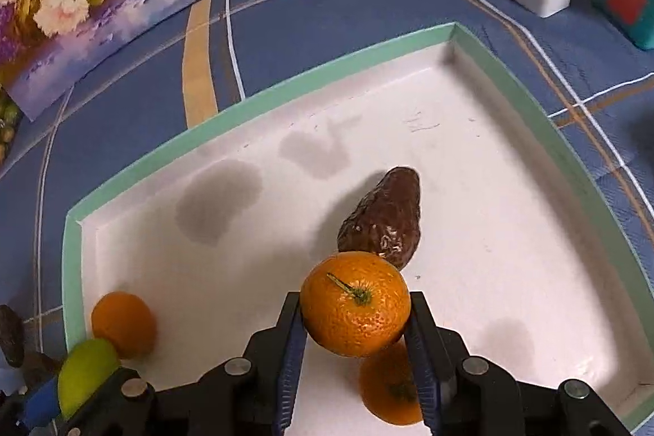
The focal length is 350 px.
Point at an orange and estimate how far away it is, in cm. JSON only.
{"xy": [354, 297], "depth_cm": 10.0}
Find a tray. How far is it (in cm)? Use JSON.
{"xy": [217, 224], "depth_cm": 18.7}
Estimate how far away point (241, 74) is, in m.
0.23
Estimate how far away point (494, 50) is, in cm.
19.9
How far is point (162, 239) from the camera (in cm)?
19.1
